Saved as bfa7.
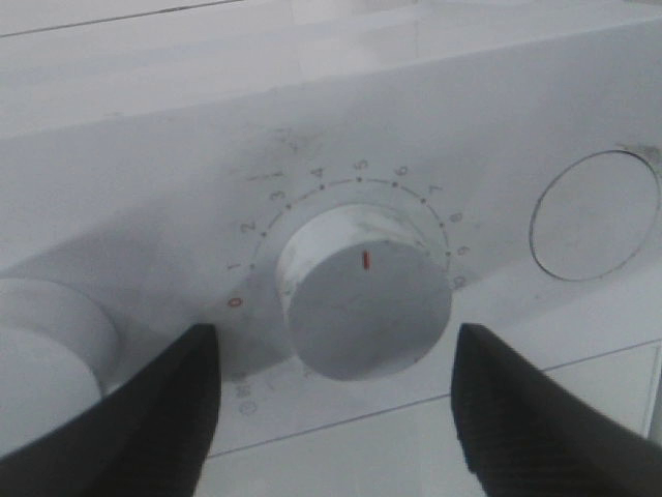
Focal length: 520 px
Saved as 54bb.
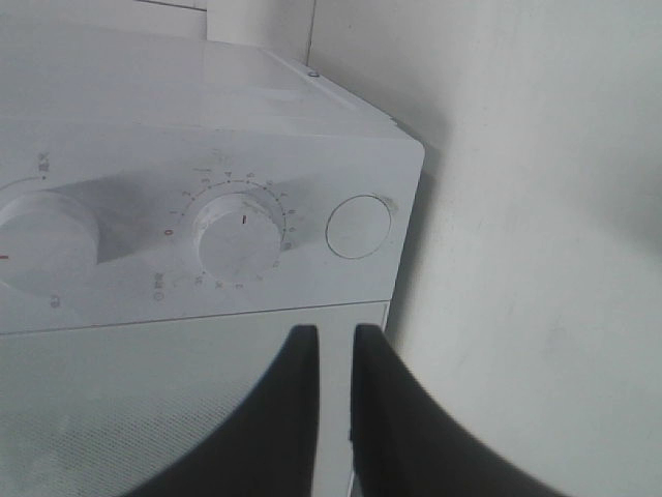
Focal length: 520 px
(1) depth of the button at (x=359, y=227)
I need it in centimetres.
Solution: 26.1
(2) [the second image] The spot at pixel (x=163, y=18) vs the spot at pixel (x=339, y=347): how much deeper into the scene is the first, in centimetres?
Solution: 64.8
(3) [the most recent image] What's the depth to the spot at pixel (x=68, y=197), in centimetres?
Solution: 20.3
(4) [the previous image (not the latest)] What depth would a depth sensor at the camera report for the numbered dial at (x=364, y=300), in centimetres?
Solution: 10.7
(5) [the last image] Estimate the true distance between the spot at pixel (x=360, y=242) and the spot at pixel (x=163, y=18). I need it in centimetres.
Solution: 84.1
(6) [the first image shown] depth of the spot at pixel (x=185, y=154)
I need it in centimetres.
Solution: 10.5
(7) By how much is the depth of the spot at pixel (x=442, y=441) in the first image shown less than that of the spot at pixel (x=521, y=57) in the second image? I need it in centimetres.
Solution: 6.3
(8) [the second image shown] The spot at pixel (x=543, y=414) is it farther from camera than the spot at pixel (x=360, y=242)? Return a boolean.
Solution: False
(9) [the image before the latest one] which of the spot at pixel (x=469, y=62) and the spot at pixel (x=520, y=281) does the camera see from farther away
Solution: spot at pixel (x=520, y=281)
